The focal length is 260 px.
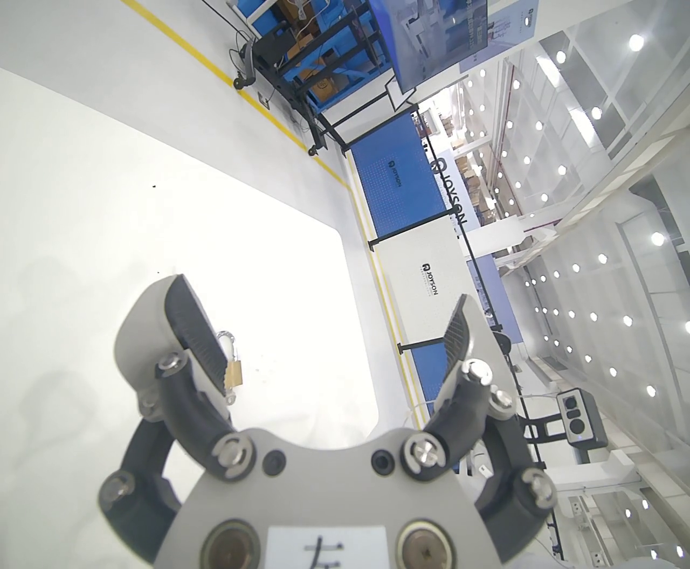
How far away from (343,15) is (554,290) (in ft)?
31.486

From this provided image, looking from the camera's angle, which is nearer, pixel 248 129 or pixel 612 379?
pixel 248 129

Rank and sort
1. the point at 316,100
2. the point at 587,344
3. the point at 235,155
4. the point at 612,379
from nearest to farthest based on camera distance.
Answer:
the point at 235,155, the point at 316,100, the point at 612,379, the point at 587,344

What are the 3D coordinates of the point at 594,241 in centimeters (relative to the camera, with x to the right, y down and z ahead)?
(789.0, -131.4, 734.4)

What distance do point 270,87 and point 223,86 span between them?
29.25 inches

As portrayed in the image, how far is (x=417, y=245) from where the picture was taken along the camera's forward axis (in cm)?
320.1

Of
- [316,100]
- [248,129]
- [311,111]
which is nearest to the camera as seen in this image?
[248,129]

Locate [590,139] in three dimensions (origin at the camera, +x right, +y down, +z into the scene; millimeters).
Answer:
(6002, -3425, 5527)

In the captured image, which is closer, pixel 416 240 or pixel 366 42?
pixel 366 42

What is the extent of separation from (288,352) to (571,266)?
1050.3 cm

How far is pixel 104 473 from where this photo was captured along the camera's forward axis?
0.212 metres

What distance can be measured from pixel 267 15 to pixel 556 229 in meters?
9.092

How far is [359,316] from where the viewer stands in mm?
2580

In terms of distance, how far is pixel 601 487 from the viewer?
4.056 meters

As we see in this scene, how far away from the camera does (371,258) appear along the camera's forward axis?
3.435m

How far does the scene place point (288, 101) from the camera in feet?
8.056

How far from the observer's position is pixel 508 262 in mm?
8535

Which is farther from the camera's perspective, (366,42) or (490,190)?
(490,190)

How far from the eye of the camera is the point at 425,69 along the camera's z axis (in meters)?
2.250

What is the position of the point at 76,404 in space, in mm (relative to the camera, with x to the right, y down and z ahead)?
(-227, 105, 209)

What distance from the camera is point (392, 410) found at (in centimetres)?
266.3

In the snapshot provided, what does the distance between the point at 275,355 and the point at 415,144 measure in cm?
358.3

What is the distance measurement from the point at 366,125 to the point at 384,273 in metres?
2.002
